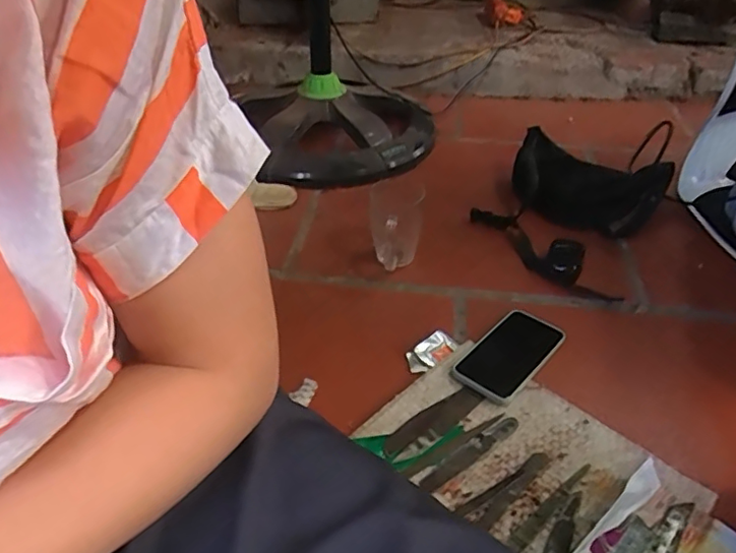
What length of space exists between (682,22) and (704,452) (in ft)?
3.84

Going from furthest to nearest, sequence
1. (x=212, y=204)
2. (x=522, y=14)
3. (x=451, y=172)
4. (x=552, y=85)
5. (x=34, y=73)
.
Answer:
1. (x=522, y=14)
2. (x=552, y=85)
3. (x=451, y=172)
4. (x=212, y=204)
5. (x=34, y=73)

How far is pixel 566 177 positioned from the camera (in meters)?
0.98

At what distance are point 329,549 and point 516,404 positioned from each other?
0.41 m

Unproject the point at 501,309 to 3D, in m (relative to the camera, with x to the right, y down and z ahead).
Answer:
(0.185, 0.046, 0.790)

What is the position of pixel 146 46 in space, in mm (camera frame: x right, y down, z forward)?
(-74, -77, 190)

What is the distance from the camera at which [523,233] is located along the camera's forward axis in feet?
2.91

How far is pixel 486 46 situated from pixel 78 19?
1.31 m

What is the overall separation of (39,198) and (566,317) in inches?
27.83

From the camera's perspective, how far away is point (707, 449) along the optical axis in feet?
2.07

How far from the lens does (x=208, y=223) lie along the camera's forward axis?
0.23 meters

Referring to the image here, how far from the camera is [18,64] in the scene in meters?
0.17

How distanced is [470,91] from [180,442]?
1.21m

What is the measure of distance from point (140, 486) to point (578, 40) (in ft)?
4.75

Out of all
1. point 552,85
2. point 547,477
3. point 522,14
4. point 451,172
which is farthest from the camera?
point 522,14

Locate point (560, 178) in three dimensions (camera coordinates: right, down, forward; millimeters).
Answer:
(335, -170, 992)

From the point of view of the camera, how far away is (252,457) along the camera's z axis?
32.1 centimetres

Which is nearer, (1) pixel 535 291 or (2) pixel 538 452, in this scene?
(2) pixel 538 452

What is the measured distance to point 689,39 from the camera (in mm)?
1343

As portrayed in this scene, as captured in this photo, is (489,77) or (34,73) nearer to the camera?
(34,73)

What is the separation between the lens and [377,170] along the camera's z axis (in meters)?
1.05

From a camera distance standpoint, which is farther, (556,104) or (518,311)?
(556,104)

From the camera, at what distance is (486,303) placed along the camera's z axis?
2.623ft
